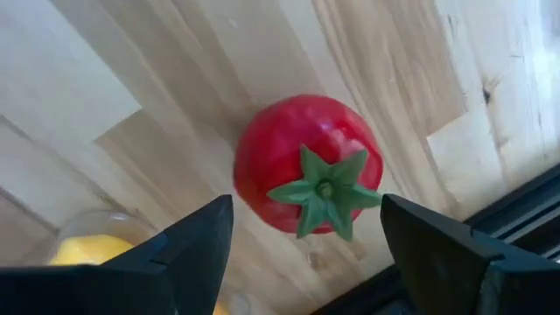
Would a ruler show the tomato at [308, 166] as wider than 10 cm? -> no
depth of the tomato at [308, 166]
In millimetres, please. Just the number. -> 115
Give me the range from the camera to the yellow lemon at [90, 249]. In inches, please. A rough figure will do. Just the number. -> 6
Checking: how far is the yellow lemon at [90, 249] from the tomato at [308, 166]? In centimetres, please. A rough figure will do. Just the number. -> 13
